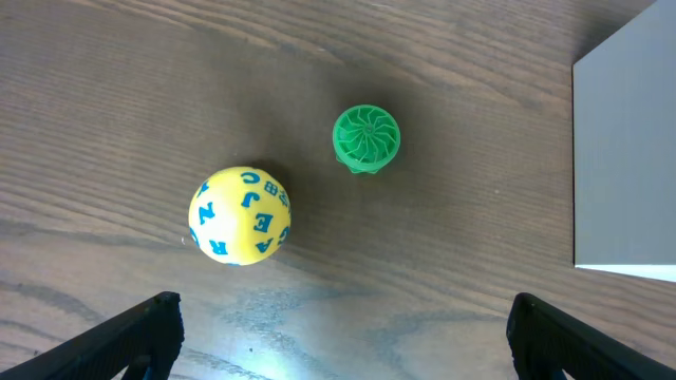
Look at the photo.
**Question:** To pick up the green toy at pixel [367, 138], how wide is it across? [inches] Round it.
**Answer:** Just about 2 inches.

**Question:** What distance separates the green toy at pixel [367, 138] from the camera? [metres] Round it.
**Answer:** Maybe 0.26 metres.

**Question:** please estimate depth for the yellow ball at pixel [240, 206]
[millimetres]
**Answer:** Roughly 204 millimetres.

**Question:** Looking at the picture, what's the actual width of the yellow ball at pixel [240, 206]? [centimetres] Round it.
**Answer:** Maybe 6 centimetres.

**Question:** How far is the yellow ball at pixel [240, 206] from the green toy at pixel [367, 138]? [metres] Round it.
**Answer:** Best guess: 0.11 metres.

